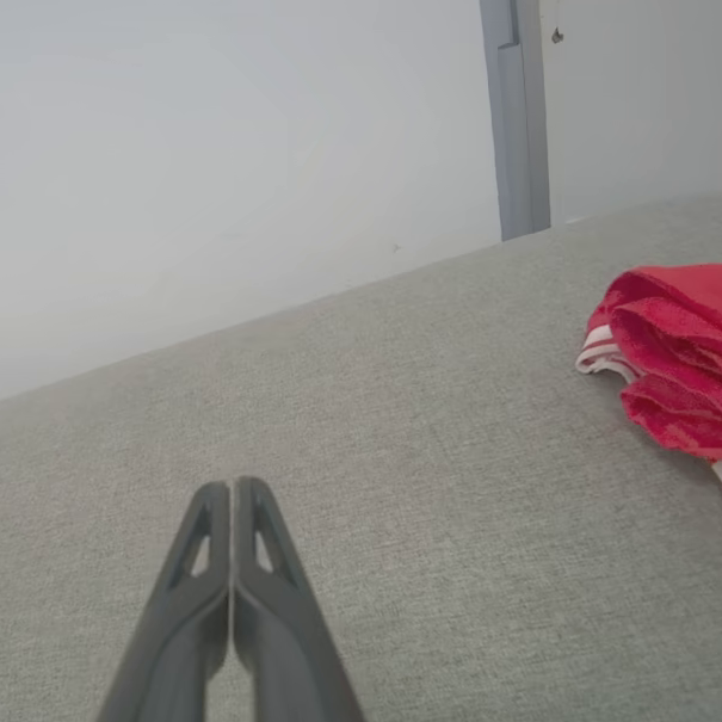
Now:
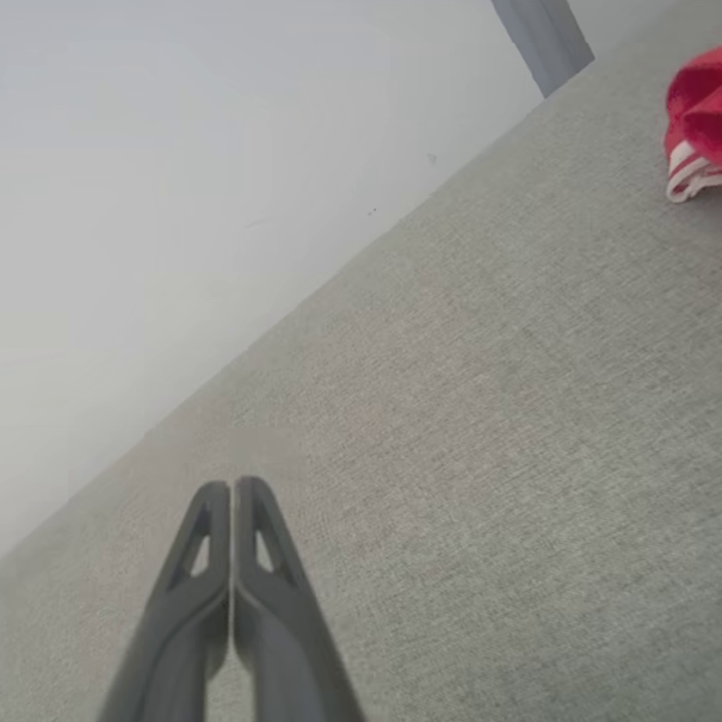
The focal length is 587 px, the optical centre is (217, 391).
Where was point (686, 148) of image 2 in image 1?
[605, 332]
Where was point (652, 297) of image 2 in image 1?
[538, 439]
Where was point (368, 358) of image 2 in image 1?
[288, 398]
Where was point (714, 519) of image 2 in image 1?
[530, 632]
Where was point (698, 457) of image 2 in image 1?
[533, 579]
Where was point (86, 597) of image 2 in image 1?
out of view
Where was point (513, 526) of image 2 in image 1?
[370, 587]
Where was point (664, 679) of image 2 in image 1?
out of view
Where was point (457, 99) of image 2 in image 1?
[432, 205]
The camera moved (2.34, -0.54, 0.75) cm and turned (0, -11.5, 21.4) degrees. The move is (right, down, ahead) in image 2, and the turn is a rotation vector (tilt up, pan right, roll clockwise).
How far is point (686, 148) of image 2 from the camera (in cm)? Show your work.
In image 1: (605, 332)
Lens distortion: too large to triangulate
Depth ≈ 22.2 cm
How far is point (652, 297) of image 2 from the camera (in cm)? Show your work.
In image 1: (538, 439)
Lens distortion: too large to triangulate
Depth ≈ 20.9 cm
